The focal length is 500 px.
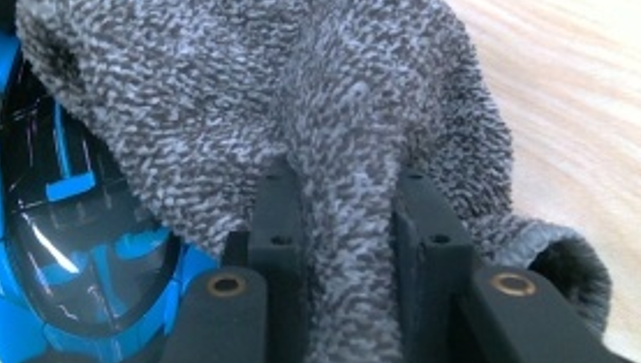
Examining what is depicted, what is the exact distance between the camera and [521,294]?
65mm

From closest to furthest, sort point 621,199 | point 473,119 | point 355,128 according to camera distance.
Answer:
1. point 355,128
2. point 473,119
3. point 621,199

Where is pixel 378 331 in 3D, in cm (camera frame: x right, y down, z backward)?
(0.8, 2.1, -7.2)

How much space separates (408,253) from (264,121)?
0.122 feet

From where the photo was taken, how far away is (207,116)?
0.296ft

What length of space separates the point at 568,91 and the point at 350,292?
11.5cm

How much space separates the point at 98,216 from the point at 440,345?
3.16 inches

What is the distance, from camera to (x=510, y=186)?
4.17 inches

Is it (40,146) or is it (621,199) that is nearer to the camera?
(40,146)

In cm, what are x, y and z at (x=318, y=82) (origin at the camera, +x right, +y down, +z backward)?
(0.0, -1.7, -8.4)

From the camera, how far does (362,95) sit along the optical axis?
0.080m

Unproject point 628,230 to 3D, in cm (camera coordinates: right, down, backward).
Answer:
(8.1, 1.3, -13.5)

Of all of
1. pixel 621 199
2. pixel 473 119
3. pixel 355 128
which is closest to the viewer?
pixel 355 128

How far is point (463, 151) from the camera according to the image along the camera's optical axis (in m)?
0.106

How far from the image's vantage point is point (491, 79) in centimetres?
15.8

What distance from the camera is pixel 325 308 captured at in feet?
0.243

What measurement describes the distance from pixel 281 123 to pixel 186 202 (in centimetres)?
2.2

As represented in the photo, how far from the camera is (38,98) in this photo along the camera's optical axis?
0.122m

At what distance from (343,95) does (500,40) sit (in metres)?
0.104

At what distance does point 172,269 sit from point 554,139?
0.366 ft

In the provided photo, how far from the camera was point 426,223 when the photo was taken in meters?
0.071

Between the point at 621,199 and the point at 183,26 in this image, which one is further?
the point at 621,199
